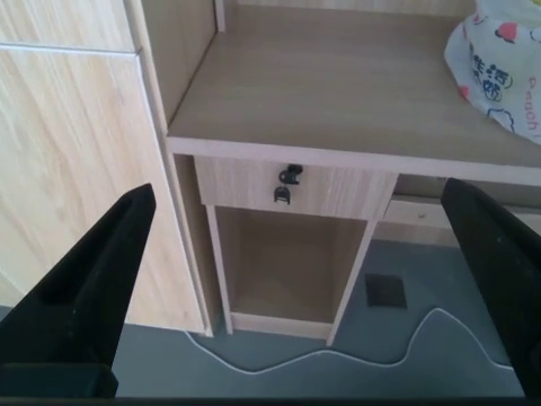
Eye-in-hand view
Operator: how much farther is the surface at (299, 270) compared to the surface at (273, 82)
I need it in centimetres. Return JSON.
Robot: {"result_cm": 41.4}
